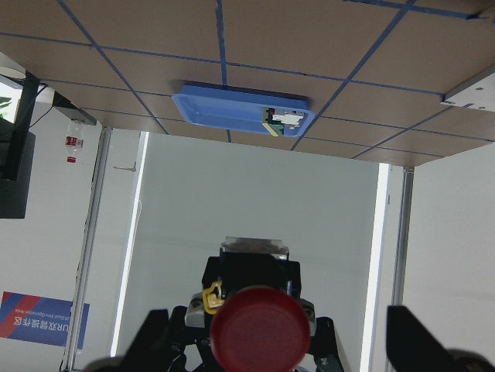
fingertips → the red cap at pixel (260, 327) ... 3.1 cm
